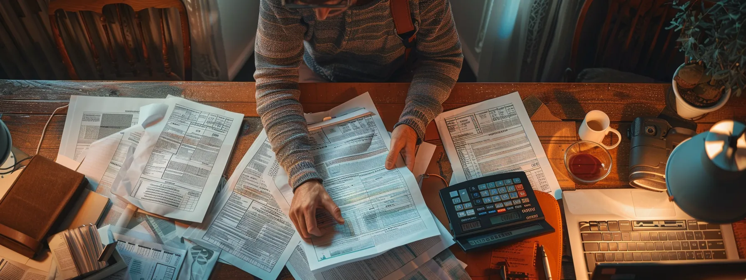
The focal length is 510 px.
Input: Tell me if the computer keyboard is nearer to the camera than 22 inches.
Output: no
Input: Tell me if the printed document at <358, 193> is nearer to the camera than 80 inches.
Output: yes
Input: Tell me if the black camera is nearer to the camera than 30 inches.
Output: no
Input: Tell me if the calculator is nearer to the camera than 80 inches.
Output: yes
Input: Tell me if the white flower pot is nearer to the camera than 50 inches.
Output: yes
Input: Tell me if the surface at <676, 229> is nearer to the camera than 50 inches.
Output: yes
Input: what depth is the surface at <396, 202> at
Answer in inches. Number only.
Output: 34.3
